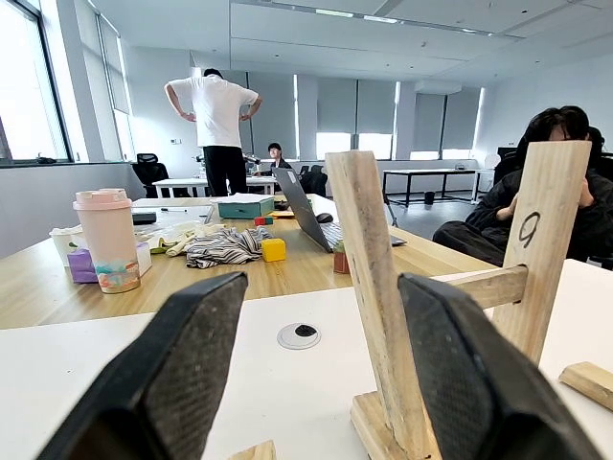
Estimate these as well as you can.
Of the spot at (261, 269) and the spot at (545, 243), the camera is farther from the spot at (261, 269).
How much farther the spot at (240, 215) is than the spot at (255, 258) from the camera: 37 cm.
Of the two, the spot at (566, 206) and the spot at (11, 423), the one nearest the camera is the spot at (566, 206).
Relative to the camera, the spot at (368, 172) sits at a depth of 14 cm.
